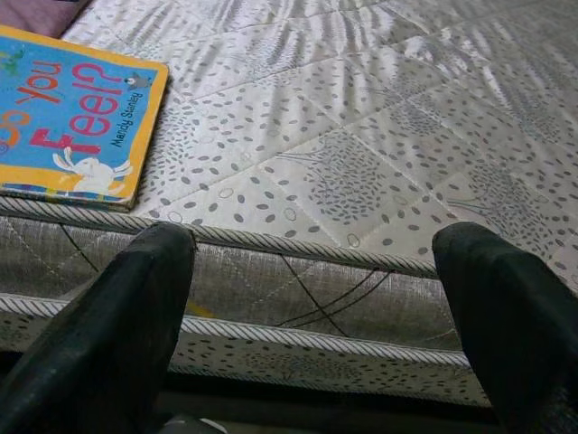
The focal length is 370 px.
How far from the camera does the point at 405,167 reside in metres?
0.32

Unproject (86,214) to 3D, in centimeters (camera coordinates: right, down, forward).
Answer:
(-13.1, 0.1, 23.5)

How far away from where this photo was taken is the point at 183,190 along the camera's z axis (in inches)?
10.39

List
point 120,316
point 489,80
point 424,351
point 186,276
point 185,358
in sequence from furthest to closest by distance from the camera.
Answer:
point 489,80 → point 185,358 → point 424,351 → point 186,276 → point 120,316

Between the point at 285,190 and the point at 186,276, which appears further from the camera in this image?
the point at 285,190

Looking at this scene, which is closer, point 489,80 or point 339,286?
point 339,286

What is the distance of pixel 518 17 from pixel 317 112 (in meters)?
0.53

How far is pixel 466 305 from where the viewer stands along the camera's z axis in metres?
0.09

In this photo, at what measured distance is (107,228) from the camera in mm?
236

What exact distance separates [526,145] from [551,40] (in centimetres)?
34.5

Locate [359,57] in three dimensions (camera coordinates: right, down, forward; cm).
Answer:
(8.2, -18.5, 43.4)

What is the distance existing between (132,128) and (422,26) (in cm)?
44.6

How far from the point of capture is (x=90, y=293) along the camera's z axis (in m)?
0.06

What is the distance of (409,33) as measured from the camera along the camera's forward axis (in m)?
0.51

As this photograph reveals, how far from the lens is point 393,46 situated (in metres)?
0.47

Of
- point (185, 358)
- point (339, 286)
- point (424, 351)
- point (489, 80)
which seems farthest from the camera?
point (489, 80)

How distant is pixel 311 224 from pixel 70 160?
0.17 metres

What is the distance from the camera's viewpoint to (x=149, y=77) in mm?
327

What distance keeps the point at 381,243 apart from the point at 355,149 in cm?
9.8

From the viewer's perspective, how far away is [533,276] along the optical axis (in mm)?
67

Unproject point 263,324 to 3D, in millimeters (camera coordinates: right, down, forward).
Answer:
(-20, 81, 270)

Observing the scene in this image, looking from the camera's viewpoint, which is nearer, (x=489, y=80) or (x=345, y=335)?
(x=345, y=335)

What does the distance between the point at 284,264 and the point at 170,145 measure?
0.441ft
